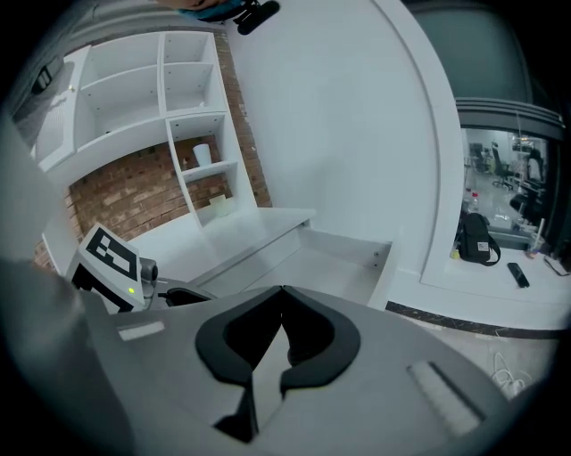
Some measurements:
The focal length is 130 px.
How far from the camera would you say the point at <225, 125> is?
Estimated at 539 millimetres.
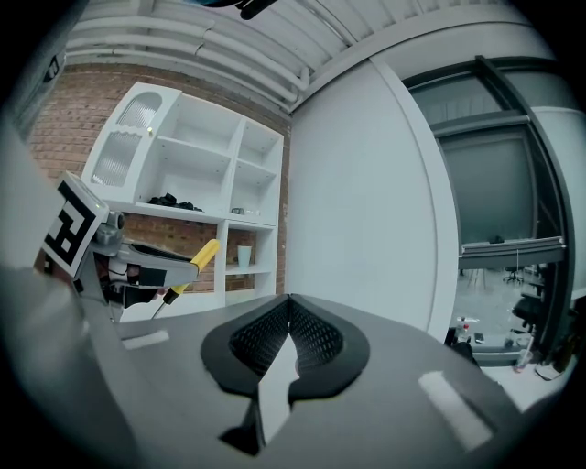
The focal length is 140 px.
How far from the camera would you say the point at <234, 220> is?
Estimated at 649 millimetres.
